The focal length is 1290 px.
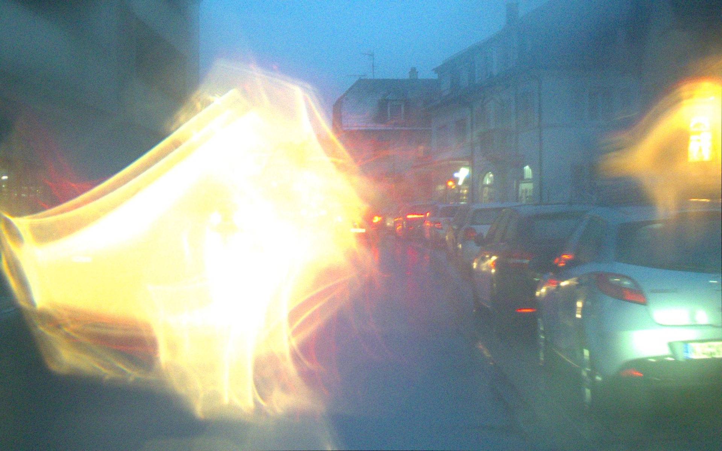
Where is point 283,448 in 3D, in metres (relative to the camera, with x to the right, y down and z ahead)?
(-0.48, 1.44, 8.21)

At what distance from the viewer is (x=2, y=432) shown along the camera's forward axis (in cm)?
843

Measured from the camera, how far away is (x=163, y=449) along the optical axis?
801 cm

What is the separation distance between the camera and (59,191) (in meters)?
33.3

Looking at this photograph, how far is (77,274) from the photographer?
89.2 ft

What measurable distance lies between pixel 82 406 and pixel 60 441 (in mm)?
1711

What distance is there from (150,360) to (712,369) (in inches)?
225

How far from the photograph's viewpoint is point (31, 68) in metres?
25.0

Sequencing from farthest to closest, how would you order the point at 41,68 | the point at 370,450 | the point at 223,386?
1. the point at 41,68
2. the point at 223,386
3. the point at 370,450

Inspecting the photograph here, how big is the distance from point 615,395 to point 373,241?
37.7 m

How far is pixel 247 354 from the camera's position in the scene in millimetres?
12747

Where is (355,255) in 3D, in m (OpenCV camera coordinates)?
(-0.11, 1.24, 46.23)

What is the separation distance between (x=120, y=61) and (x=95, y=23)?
121 centimetres

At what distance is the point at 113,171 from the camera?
119ft

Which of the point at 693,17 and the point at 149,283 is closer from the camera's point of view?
the point at 149,283

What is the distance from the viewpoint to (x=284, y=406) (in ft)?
31.4

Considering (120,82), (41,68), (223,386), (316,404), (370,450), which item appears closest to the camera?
(370,450)

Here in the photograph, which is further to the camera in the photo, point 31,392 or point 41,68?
point 41,68

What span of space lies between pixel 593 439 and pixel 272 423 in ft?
7.21

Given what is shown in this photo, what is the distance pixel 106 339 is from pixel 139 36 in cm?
1171

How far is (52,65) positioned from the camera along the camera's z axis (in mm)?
26340

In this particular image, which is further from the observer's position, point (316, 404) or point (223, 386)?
point (223, 386)

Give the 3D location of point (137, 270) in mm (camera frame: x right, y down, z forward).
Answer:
(-4761, 1067, 27746)
